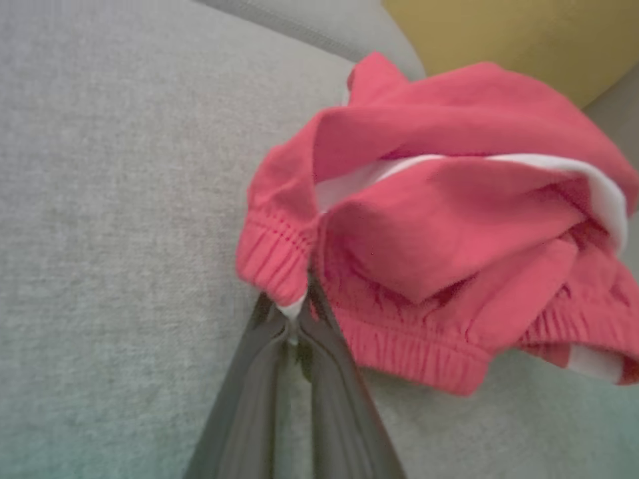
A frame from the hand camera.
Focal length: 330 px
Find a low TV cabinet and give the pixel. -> can't see any low TV cabinet
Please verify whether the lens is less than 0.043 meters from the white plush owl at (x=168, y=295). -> not in the image
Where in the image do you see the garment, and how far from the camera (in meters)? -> (x=450, y=240), 0.100 meters
